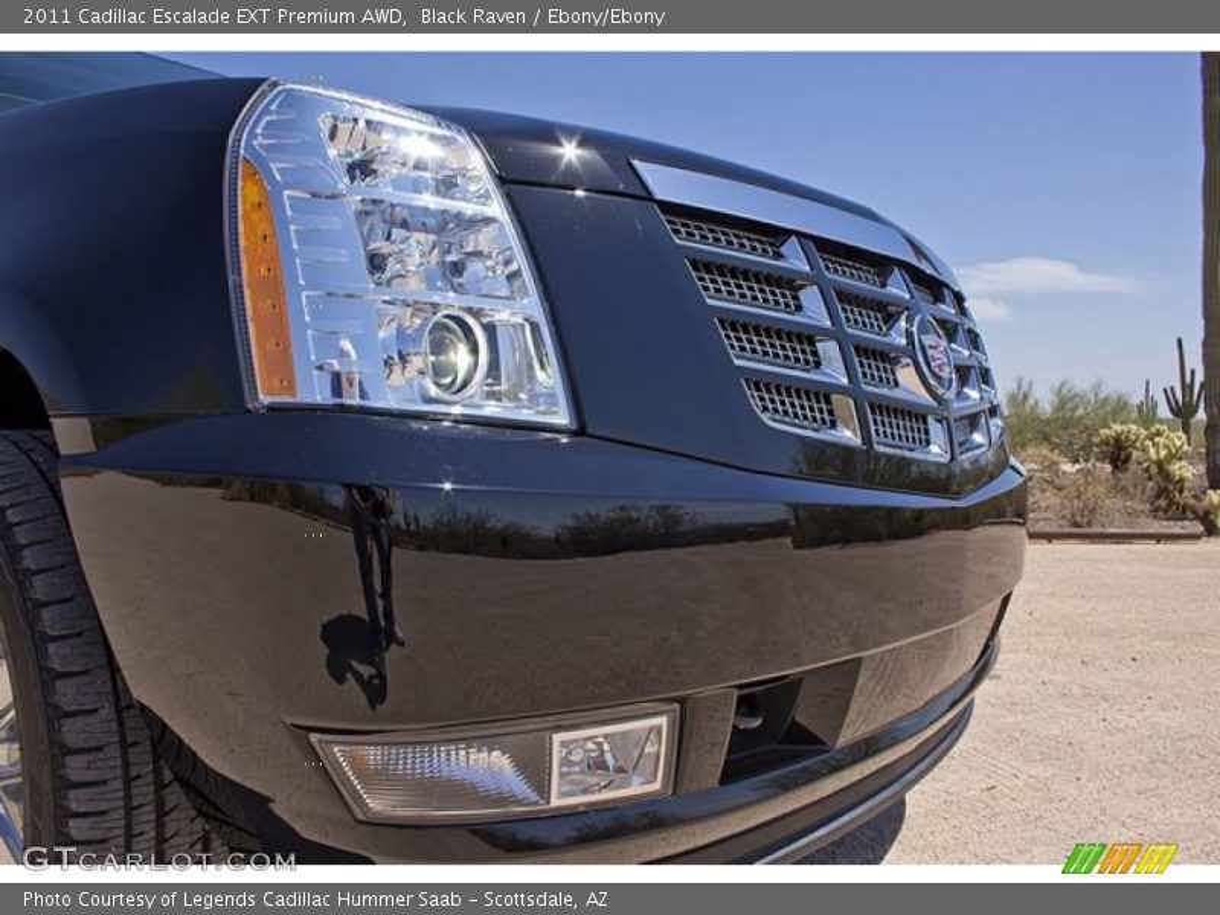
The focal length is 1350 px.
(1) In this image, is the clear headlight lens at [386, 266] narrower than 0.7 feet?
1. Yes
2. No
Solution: 2
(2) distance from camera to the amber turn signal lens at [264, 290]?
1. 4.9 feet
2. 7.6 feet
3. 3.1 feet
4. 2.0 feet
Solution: 1
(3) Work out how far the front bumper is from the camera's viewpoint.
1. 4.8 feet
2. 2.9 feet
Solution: 1
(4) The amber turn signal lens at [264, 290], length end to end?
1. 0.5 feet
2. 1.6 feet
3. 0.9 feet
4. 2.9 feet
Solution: 3
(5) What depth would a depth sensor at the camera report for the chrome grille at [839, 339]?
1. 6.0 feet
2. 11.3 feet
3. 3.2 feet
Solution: 1
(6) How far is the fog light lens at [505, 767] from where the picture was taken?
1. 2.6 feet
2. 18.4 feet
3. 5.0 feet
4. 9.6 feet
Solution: 3
